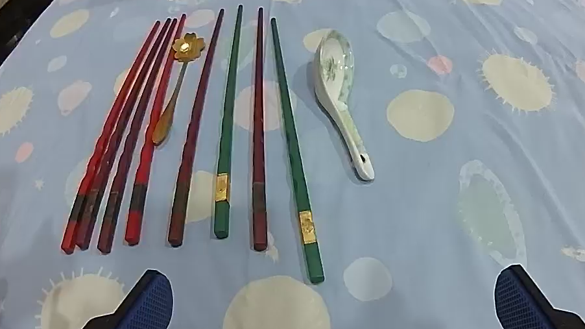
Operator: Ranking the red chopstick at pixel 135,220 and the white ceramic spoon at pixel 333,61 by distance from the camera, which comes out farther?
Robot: The white ceramic spoon is the more distant one.
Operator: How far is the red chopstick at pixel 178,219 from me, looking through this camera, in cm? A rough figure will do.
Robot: Close to 21 cm.
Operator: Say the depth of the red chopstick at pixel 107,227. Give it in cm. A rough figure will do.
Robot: Around 21 cm.
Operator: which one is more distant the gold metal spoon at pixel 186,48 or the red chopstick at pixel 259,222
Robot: Farther: the gold metal spoon
